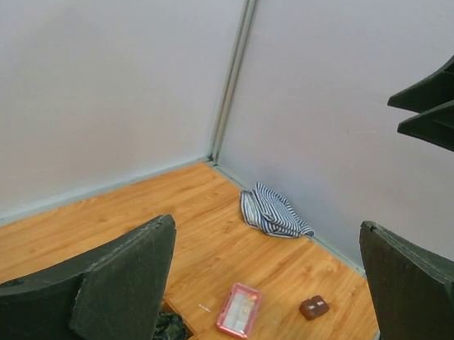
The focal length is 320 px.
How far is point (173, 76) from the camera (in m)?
0.843
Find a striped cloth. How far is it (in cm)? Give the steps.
Pixel: (267, 211)
Edge pixels: (241, 196), (311, 236)
Size in the image = √((311 − 241)² + (236 − 196)²) = 81 px
Actual size ≈ 23.4 cm
Distance = focal length × actual size ÷ size in the image = 320 × 23.4 ÷ 81 = 92.4 cm
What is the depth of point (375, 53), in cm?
75.9
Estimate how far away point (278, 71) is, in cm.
92.2
